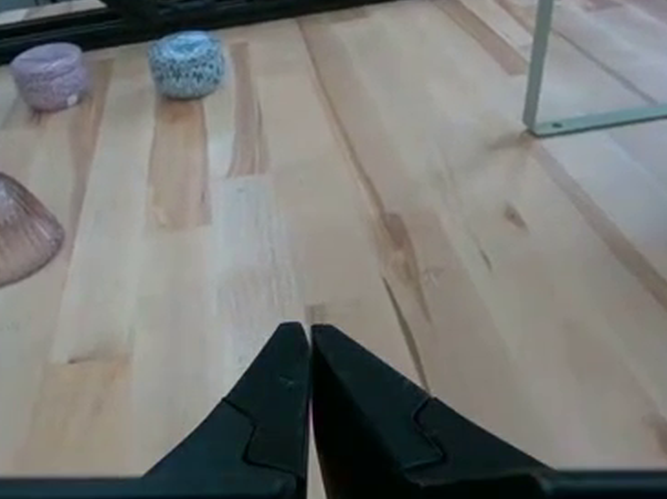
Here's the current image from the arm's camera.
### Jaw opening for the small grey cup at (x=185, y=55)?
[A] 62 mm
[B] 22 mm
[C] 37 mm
A

